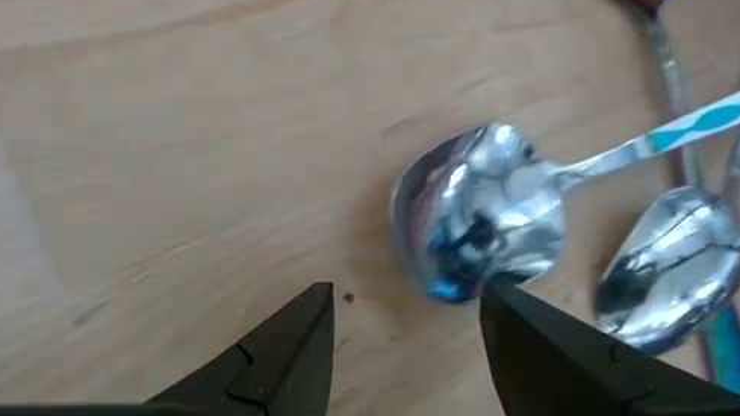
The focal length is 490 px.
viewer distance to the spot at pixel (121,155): 10.3cm
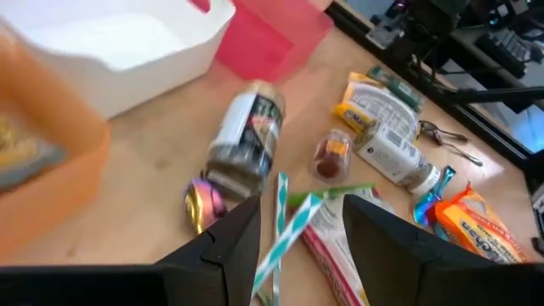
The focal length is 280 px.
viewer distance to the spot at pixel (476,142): 55.9cm
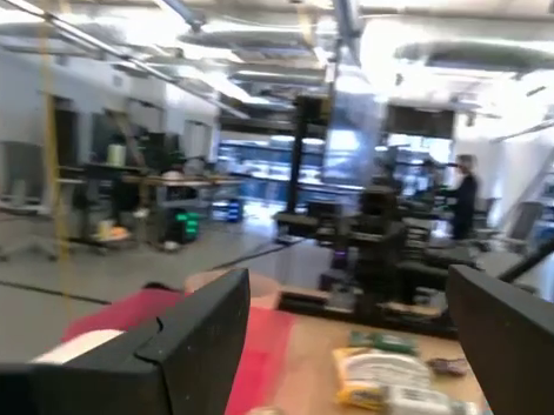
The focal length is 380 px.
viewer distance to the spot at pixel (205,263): 409.2cm
